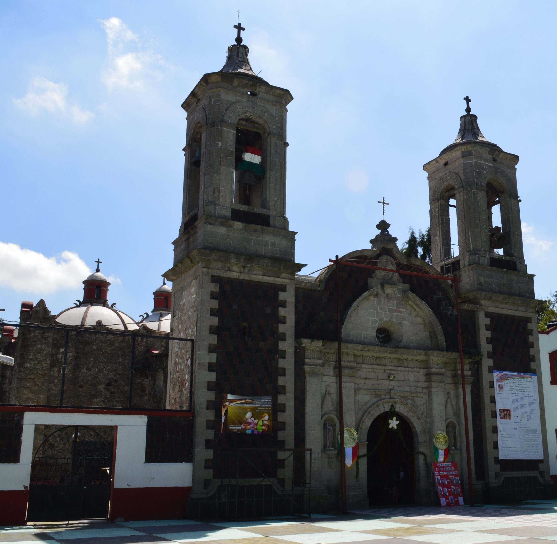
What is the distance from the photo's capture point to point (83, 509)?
1514 centimetres

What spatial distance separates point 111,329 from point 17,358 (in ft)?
15.2

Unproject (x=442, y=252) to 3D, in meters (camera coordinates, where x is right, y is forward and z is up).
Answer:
(5.98, 23.14, 0.70)

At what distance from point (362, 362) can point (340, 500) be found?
3.90 metres

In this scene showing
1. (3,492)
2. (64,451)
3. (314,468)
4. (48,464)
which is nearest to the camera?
(3,492)

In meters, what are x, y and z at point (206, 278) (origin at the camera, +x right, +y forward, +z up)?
(-1.90, 16.73, -0.18)

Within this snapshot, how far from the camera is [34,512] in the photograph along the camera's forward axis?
572 inches

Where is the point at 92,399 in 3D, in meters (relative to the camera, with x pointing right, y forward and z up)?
(-8.49, 28.91, -5.82)

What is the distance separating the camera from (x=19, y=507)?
1376 cm

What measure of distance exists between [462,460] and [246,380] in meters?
7.56

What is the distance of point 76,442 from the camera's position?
48.6 feet

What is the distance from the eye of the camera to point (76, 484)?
49.5 ft

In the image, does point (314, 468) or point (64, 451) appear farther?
point (64, 451)

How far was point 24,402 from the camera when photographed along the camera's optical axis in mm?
28000

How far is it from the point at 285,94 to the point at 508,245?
9.76 m

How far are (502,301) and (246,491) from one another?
11.0m

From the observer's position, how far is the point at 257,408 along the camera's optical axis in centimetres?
1634

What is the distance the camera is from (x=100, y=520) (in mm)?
14961

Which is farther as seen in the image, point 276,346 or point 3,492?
point 276,346

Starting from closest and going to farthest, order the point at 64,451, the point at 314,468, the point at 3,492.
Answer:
the point at 3,492 → the point at 314,468 → the point at 64,451

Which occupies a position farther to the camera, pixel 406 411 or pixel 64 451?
pixel 64 451

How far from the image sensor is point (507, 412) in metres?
20.4

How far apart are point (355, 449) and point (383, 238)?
6.60 m
